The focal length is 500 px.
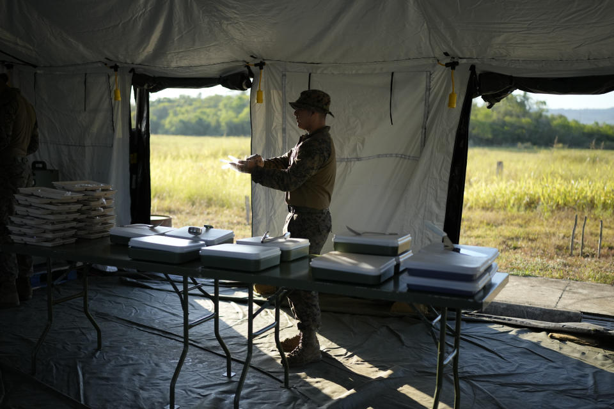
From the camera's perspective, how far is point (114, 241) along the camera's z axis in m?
2.80

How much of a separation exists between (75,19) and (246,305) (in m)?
2.78

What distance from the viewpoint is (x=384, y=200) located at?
438 cm

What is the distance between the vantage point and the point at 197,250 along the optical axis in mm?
2445

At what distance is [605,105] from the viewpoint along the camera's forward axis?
10.4m

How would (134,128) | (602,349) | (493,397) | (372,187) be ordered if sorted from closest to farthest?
(493,397)
(602,349)
(372,187)
(134,128)

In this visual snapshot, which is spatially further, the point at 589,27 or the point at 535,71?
the point at 535,71

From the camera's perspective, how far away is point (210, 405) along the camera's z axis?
9.02 feet

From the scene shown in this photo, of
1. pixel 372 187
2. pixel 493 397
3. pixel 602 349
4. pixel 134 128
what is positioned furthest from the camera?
pixel 134 128

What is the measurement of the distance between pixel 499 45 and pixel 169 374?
3098 millimetres

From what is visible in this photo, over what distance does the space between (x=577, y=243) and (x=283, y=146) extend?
541cm

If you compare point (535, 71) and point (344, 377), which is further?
point (535, 71)

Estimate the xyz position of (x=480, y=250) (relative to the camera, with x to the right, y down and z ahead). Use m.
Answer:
(0.78, 0.21, 2.24)

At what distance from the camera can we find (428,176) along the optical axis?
13.6ft

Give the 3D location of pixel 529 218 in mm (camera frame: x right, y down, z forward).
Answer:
(3792, 246, 8547)

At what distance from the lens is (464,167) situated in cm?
407

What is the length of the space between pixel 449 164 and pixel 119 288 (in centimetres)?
342

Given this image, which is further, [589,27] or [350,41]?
[350,41]

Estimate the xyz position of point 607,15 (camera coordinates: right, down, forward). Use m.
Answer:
(1.70, -1.07, 2.83)

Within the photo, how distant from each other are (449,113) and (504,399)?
2197 mm

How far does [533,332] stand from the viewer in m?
3.95

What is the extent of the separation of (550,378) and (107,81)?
16.4 feet

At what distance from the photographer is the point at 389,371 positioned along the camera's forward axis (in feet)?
10.5
